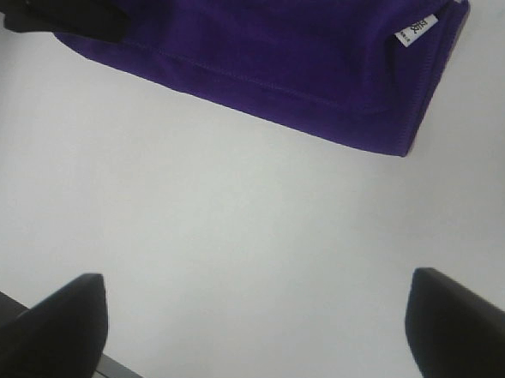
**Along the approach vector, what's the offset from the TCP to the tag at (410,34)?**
0.201 metres.

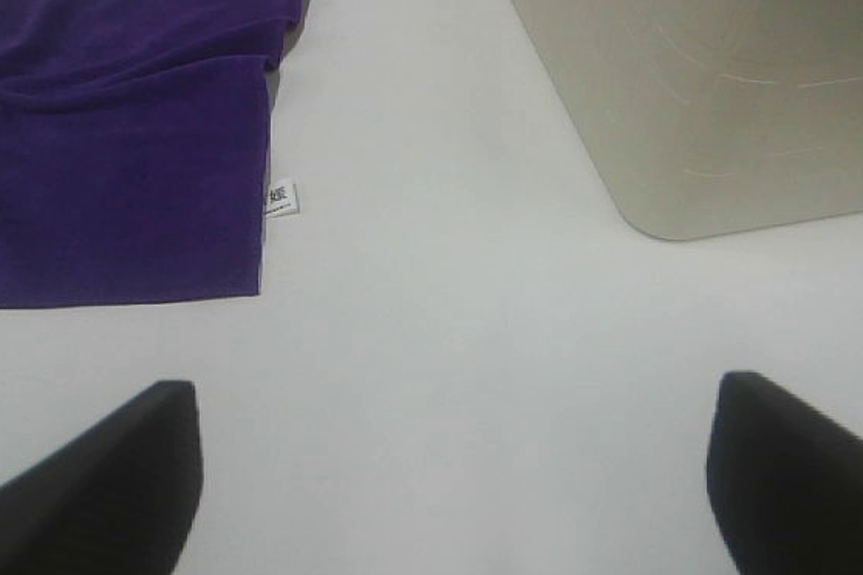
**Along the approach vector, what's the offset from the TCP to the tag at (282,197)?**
0.332 metres.

